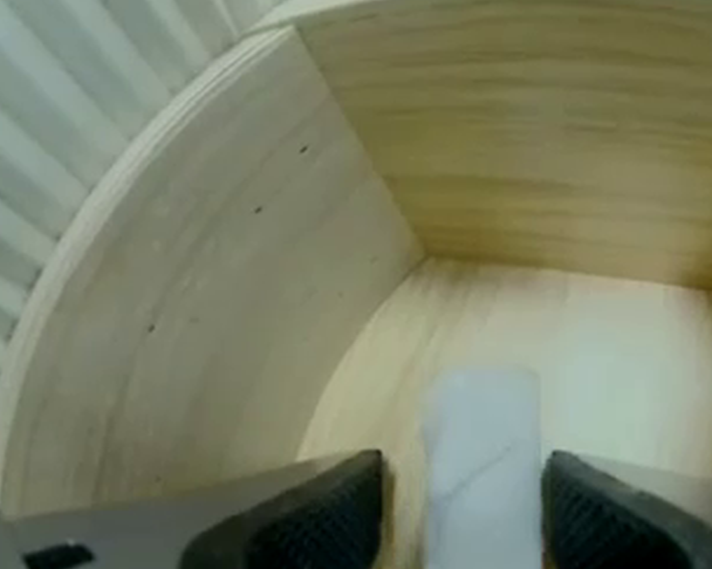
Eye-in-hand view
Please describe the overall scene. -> The camera looks down into a pale wooden container with a curved side and visible grain. A whitish rectangular object is positioned between two dark, textured gripper fingers. A light, ridged surface is visible outside the container at the upper left.
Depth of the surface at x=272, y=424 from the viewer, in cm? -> 12.8 centimetres
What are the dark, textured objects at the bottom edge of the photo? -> Gripper fingertips
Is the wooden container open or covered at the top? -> The wooden container is open at the top.
